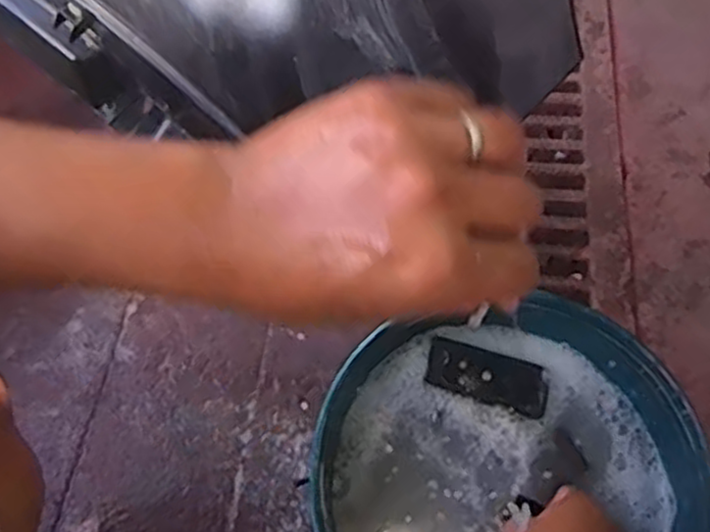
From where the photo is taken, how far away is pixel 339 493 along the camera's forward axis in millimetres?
630

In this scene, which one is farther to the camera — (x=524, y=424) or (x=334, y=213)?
(x=524, y=424)

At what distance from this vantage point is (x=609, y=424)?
655 mm

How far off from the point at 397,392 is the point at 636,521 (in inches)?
8.80

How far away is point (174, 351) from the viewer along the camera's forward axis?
996 millimetres

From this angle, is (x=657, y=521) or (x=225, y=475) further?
(x=225, y=475)

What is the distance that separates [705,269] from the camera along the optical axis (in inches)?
40.39

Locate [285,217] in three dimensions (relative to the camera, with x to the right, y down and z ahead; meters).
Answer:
(-0.025, -0.018, 0.275)

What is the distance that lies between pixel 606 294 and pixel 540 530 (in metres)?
0.519

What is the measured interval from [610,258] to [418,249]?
84.2 cm

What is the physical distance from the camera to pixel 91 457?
93.2 centimetres

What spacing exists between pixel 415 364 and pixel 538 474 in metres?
0.138

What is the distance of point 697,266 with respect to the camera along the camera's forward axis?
102.8 centimetres

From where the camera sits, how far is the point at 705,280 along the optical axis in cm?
101.9

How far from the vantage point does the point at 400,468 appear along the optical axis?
2.085 feet

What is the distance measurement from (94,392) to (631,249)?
749mm

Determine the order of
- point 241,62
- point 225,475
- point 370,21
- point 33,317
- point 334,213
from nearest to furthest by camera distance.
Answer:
point 334,213 < point 370,21 < point 241,62 < point 225,475 < point 33,317

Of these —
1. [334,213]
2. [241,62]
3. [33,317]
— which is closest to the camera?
[334,213]

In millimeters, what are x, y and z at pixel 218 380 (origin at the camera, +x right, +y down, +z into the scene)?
(-176, 147, 969)

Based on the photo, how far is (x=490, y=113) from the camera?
0.942 feet

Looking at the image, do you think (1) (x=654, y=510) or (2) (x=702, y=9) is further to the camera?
(2) (x=702, y=9)

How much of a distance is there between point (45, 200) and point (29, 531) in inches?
18.62

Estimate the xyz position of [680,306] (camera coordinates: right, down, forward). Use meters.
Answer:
(0.434, 0.054, 0.994)
